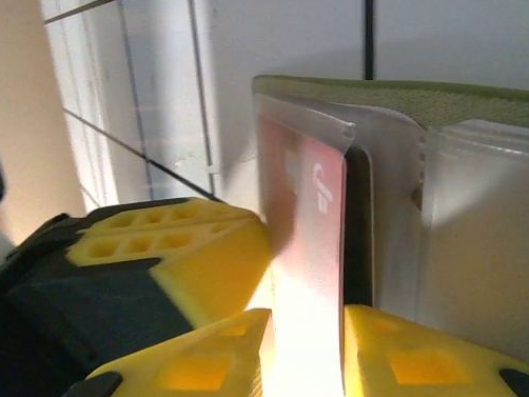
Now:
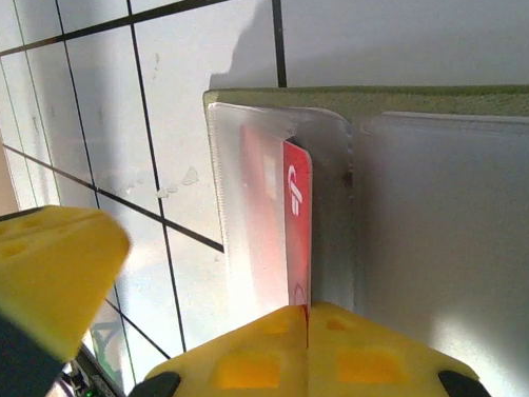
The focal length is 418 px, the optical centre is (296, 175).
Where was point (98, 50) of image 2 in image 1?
[152, 7]
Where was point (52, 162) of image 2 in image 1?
[106, 128]
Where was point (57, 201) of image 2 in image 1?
[110, 169]
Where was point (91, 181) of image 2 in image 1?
[142, 150]
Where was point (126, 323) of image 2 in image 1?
hidden
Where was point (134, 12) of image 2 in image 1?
out of view
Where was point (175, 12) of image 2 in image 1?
out of view
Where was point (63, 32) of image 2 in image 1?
out of view
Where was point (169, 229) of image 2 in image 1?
hidden
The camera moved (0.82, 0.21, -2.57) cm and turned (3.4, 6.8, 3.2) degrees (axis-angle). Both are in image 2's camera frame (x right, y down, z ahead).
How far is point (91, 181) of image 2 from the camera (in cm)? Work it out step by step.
In image 1: (142, 150)
Lens distortion: small
Without the rotation = (142, 150) rotated by (-3.4, -6.8, -3.2) degrees = (82, 185)
Parallax in x = 82 - 91 = -9 px, too small to triangulate
Estimated depth ~ 28.8 cm
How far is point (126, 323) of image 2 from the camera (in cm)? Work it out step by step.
In image 1: hidden, so can't triangulate
Estimated depth ~ 30.9 cm
